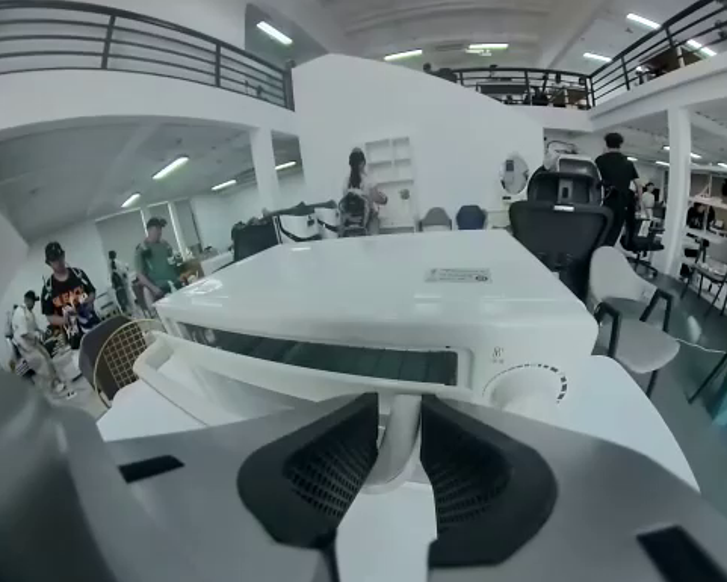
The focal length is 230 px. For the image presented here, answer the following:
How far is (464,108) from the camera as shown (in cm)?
254.7

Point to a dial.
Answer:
(526,387)

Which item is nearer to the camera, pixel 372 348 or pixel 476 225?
pixel 372 348

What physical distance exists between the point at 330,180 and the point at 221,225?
479.4cm

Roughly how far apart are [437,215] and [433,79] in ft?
6.845

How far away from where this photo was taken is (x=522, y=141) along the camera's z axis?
2530mm

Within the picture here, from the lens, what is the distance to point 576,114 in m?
2.545

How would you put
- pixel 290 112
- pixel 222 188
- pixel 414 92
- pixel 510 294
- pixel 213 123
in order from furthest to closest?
pixel 222 188
pixel 290 112
pixel 414 92
pixel 213 123
pixel 510 294

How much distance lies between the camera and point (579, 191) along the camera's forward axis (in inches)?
27.65

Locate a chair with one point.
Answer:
(623, 307)

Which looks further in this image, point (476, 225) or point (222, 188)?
point (222, 188)

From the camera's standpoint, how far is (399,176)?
3.174 meters

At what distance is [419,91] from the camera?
2.600 meters

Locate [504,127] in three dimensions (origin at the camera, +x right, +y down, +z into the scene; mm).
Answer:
(2002, -2443, 2527)

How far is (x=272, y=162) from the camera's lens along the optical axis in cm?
316.2

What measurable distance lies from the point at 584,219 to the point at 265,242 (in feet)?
9.786

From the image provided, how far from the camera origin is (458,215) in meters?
3.150

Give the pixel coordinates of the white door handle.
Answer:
(395, 449)

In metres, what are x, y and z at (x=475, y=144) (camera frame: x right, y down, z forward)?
(1.580, -2.169, 2.729)

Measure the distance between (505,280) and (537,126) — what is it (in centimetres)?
419.6
